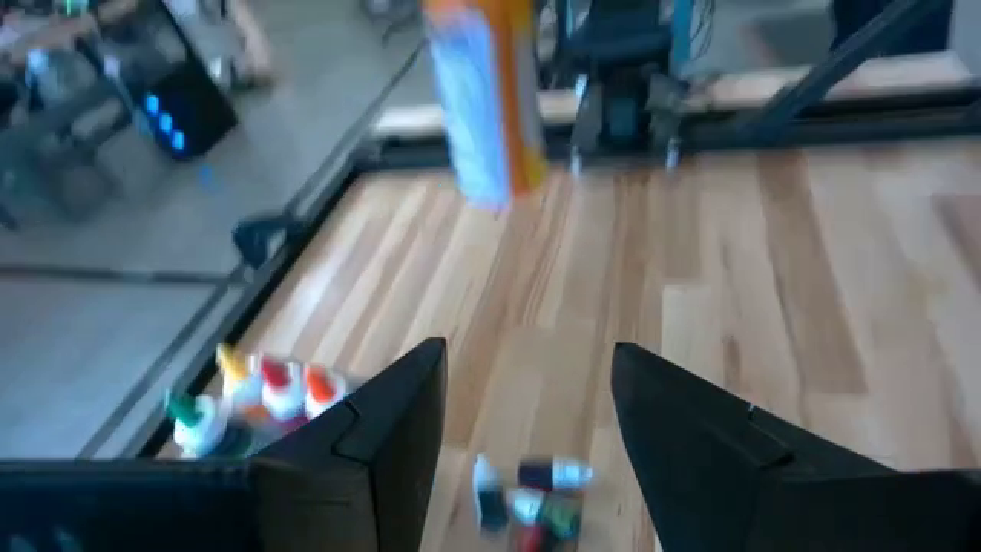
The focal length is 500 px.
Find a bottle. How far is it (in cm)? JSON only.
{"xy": [325, 382], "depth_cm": 29.5}
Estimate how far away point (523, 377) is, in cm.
39.6
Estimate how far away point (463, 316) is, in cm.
46.1
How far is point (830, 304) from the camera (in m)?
0.383
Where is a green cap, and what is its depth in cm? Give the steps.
Pixel: (178, 400)
Edges: (165, 399), (199, 416)
Apparent size = √((199 - 165)² + (416 - 399)²) = 38 px
Physical size ≈ 2.2 cm
Distance = focal length × physical size / apparent size = 500 × 2.2 / 38 = 28.9 cm
